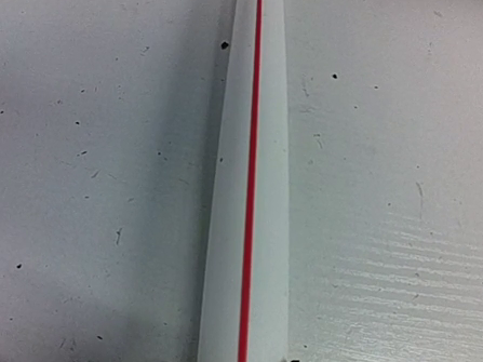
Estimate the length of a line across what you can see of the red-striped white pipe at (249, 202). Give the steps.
Physical size ≈ 2.7 cm
Edge pixels: (213, 200), (287, 205)
Size in pixels = √((287 − 213)² + (205 − 200)²) = 74 px
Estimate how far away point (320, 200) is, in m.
0.134
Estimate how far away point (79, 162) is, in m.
0.145
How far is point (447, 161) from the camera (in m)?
0.143
